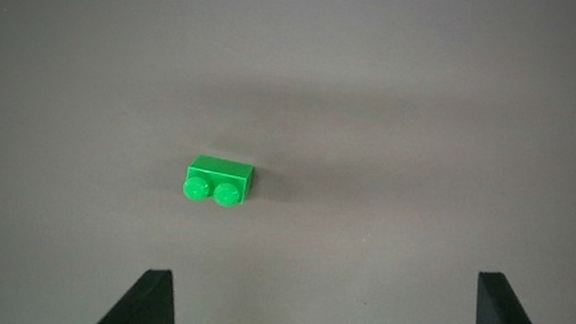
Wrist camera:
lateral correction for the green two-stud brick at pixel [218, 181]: left
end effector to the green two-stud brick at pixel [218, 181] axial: 37.4 cm
